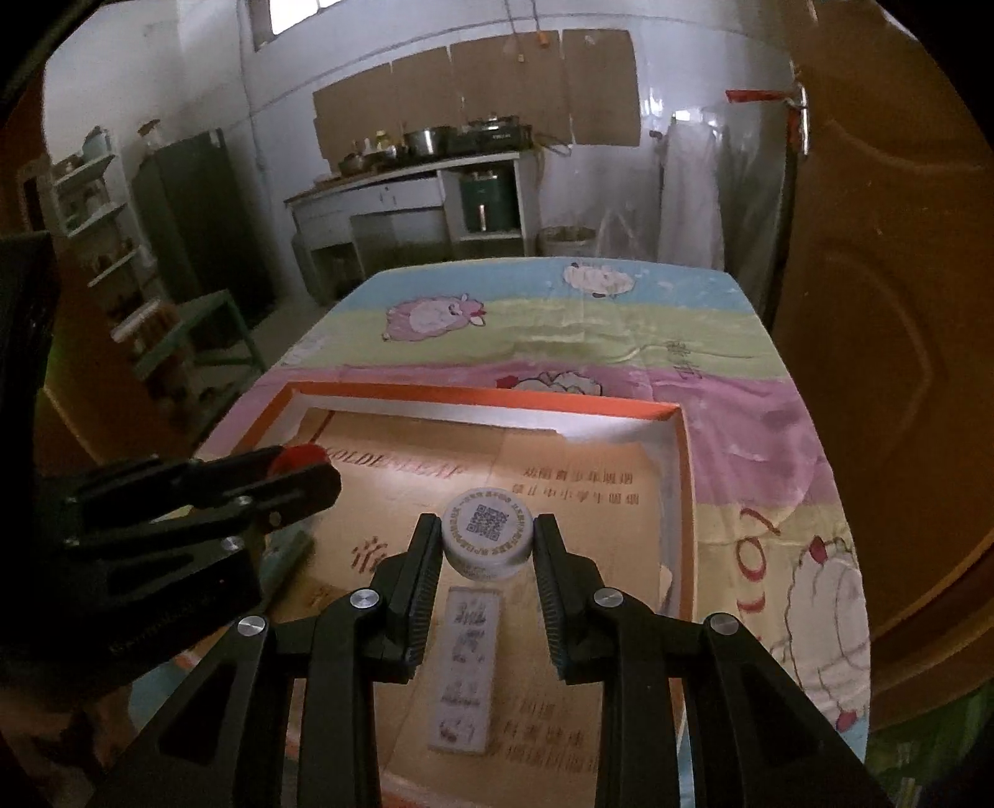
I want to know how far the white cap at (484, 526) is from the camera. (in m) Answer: approximately 0.115 meters
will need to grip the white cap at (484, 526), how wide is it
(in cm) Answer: approximately 2.7 centimeters
